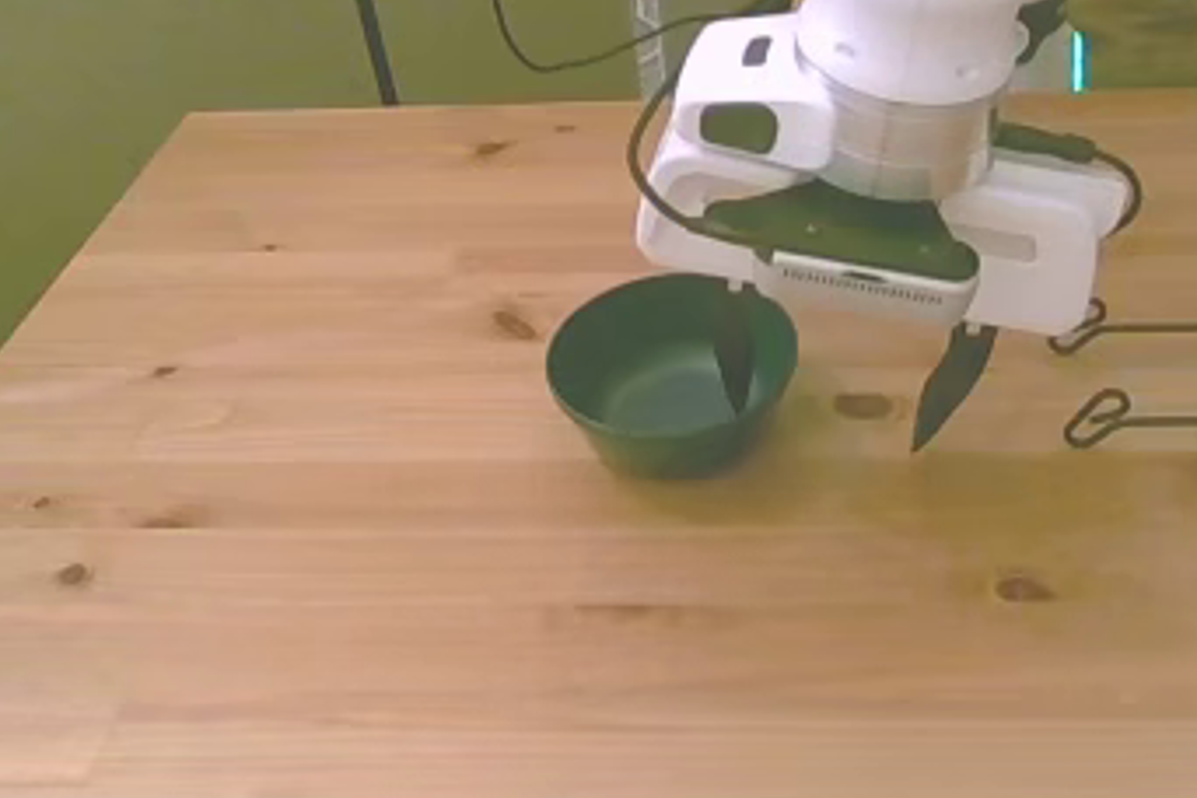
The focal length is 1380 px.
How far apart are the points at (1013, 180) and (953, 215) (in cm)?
3.0
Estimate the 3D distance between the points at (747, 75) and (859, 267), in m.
0.103
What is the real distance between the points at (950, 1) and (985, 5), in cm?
1.4
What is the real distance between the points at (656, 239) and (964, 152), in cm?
14.5
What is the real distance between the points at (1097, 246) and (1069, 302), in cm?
3.1
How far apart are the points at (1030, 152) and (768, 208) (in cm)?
11.1
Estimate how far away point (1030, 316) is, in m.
0.593
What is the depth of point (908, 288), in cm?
59.3
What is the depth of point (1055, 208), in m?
0.558
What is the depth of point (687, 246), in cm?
59.6
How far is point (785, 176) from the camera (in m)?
0.562
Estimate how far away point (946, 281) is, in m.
0.588
